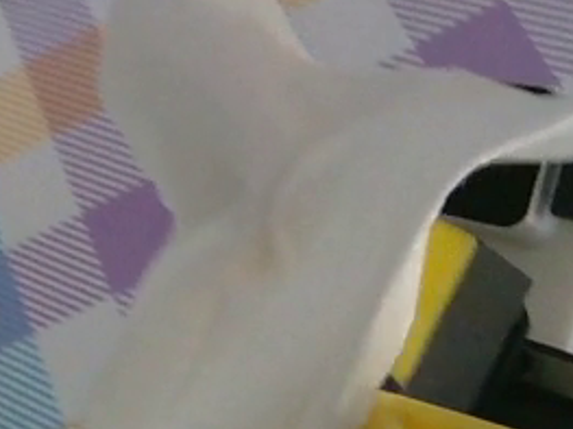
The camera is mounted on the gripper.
**Quick one: depth of the point at column 515, row 35? (in cm) Answer in a sentence.**
In this image, the depth of the point at column 515, row 35 is roughly 78.1 cm.

**Please tell me the depth of the point at column 556, row 192 as seen from the camera. (in cm) Answer in a sentence.**
Relative to the camera, the point at column 556, row 192 sits at a depth of 24.6 cm.

**Along the viewing direction, how far away is the point at column 528, row 268? (in cm) Answer in a sentence.**
From where the picture was taken, the point at column 528, row 268 is about 24.9 cm away.

**what is distance of the point at column 81, row 1 to the camera
(in cm) Answer in a sentence.**
The image puts the point at column 81, row 1 at a depth of 86.0 cm.

**What's the additional depth of the point at column 29, row 83 compared with the point at column 358, row 401? (in cm) Answer in a sentence.**
Relative to the point at column 358, row 401, the point at column 29, row 83 is further back by 76.1 cm.

**Guess how far the point at column 349, row 38 is from the lens. (in cm) Answer in a sentence.**
The point at column 349, row 38 has a depth from the camera of 80.7 cm.

**Report the point-to-point distance between the point at column 358, row 401 and the point at column 349, row 38. (in cm) Answer in a sentence.**
The segment joining the point at column 358, row 401 and the point at column 349, row 38 has a length of 73.9 cm.

**dist the point at column 515, row 35 to the point at column 81, row 1? (in cm) Answer in a sentence.**
The segment joining the point at column 515, row 35 and the point at column 81, row 1 has a length of 42.2 cm.

